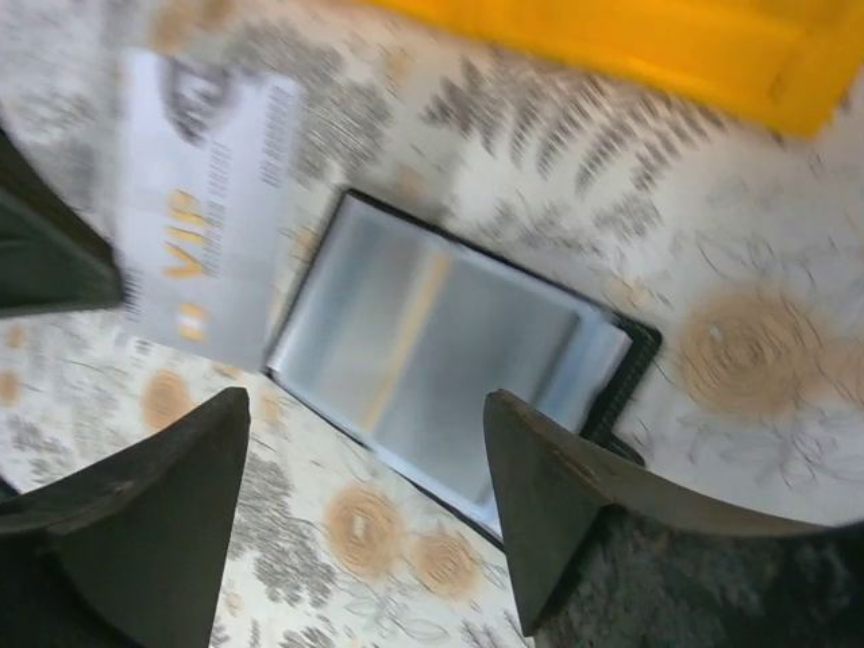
Where does the white credit card at [209, 111] sit laterally compared with the fingertips? No need to be exact. Tell me briefly.
=> From here, 43 mm left.
If the hand keeps moving straight where it points, how far until the fingertips are level with the white credit card at [209, 111]? No need to be exact. Tell me briefly.
=> About 66 mm, forward only.
Along the direction of approach, how far does the yellow bin at [762, 57] lie ahead of the tips? No need to be exact. Tell me briefly.
=> Around 89 mm forward.
Please report the left/right offset of the yellow bin at [762, 57] from the gripper. No need to be exact. Tell me briefly.
=> About 117 mm right.
